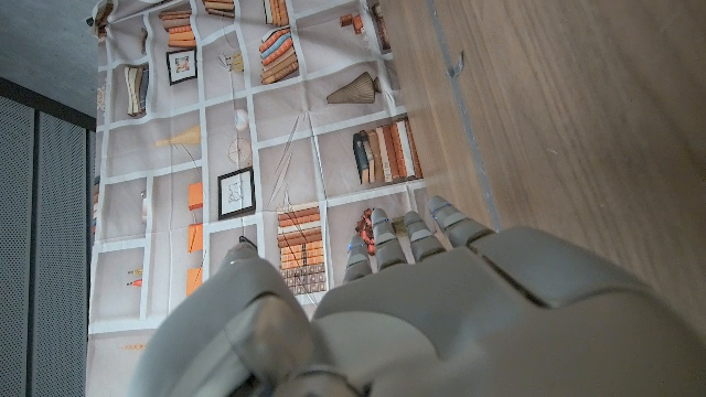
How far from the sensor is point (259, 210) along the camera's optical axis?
1.939 feet

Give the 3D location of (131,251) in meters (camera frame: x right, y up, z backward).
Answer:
(-0.544, -0.109, -0.619)

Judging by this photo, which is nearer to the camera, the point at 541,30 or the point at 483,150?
the point at 541,30

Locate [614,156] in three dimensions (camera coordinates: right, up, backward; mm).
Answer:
(134, 22, -123)

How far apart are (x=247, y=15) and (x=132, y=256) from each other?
2.233 feet

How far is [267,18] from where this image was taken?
2.310 feet

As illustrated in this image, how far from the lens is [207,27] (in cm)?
73.7

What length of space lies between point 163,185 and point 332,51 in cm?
55.2

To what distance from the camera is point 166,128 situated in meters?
0.69

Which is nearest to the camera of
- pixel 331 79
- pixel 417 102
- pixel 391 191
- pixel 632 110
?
pixel 632 110

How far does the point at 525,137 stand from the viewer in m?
0.18

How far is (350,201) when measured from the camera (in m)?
0.56

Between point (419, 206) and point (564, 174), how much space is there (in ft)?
1.25

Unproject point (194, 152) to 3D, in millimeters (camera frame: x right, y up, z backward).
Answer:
(-406, 128, -654)

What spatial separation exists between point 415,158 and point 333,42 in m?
0.37

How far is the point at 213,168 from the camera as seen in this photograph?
635 millimetres

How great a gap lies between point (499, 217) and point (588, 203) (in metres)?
0.11

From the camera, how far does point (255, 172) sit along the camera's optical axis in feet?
2.01

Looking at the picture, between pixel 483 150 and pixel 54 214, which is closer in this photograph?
pixel 483 150

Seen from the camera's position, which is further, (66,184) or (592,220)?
(66,184)

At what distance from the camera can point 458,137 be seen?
1.002ft

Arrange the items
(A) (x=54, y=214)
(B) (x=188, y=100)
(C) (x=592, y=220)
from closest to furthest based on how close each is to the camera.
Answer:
1. (C) (x=592, y=220)
2. (B) (x=188, y=100)
3. (A) (x=54, y=214)

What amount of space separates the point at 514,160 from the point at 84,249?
1.68 meters
